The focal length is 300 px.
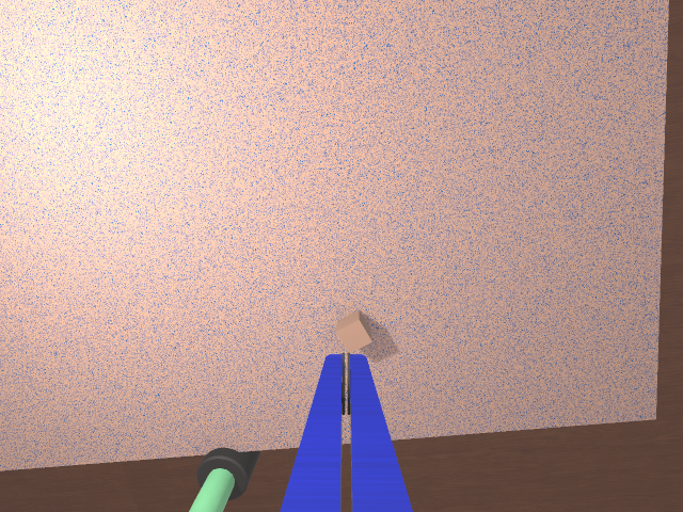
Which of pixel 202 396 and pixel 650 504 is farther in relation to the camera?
pixel 650 504

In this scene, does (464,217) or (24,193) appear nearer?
(464,217)

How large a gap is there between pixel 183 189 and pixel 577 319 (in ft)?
2.025

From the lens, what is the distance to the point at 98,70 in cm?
42.3

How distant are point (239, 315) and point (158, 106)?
1.075 ft

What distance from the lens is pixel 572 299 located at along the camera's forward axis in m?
0.437

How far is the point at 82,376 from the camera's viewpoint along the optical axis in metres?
0.512

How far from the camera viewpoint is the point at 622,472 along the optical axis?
139.1cm

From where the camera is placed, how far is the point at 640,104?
38.8 cm

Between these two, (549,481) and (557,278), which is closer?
(557,278)

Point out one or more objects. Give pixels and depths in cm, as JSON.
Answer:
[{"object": "cube", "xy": [353, 332], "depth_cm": 42.6}]

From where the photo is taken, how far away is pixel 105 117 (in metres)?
0.434

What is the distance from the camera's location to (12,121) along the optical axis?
443 millimetres

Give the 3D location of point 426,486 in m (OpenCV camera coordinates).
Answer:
(0.418, 1.139, 1.472)

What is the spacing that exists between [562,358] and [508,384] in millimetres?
89

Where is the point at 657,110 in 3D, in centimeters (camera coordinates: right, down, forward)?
(41.1, -18.9, 38.8)

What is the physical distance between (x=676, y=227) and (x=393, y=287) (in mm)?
1468

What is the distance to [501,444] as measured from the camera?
4.611ft
